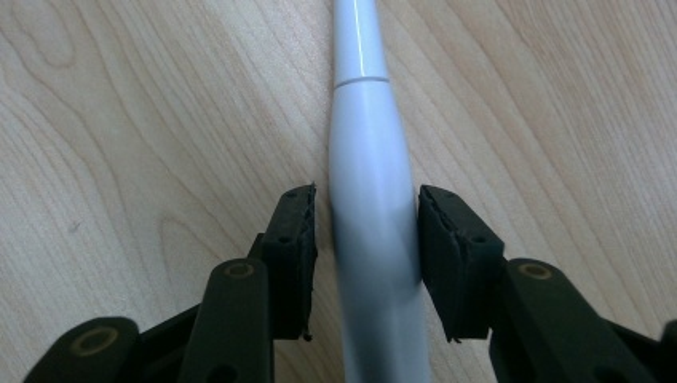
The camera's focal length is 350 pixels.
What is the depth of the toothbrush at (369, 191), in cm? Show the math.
Physical size ~ 2.1 cm
Edge pixels: (331, 195), (412, 188)
Apparent size = sqrt((412 - 331)**2 + (195 - 188)**2) = 81 px
Depth = focal length * physical size / apparent size = 350 * 2.1 / 81 = 9.1 cm
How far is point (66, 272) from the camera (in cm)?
10.8
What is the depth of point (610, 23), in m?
0.12
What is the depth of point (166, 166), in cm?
10.9
